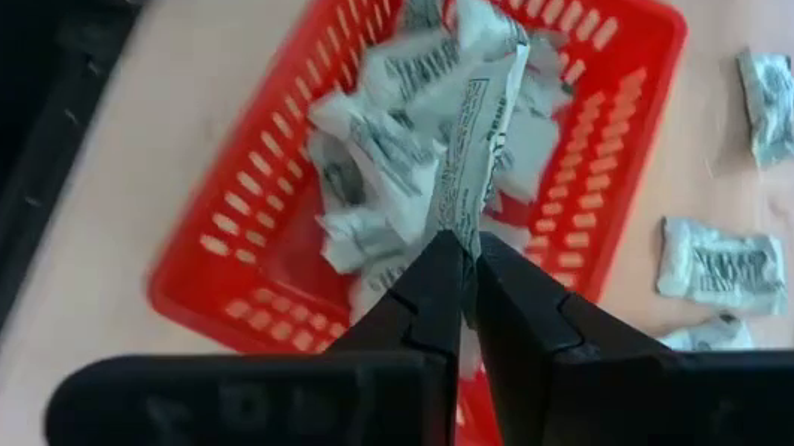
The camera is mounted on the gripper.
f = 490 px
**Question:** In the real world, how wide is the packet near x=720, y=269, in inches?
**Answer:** Around 1.2 inches across.

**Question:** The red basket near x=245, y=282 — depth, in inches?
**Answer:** 6.5 inches, roughly.

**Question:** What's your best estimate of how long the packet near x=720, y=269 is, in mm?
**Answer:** 50 millimeters or so.

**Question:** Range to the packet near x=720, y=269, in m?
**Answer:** It's 0.199 meters away.

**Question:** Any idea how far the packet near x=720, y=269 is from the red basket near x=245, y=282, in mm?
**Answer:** The distance is about 185 millimeters.

